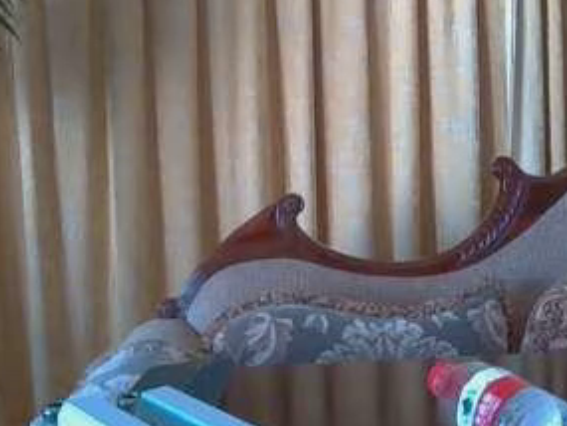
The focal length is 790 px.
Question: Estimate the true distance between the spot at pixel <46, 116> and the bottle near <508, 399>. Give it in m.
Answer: 2.24 meters

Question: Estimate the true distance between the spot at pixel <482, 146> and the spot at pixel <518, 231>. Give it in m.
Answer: 0.56 meters

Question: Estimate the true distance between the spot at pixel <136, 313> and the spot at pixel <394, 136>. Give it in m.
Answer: 1.02 meters

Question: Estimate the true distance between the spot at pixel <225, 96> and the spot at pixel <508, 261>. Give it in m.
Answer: 1.08 meters

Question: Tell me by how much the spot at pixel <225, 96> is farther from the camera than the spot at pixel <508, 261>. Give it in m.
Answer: 0.57 meters

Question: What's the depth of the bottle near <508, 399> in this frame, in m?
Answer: 0.57 meters

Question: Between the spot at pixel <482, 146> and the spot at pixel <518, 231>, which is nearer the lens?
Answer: The spot at pixel <518, 231>

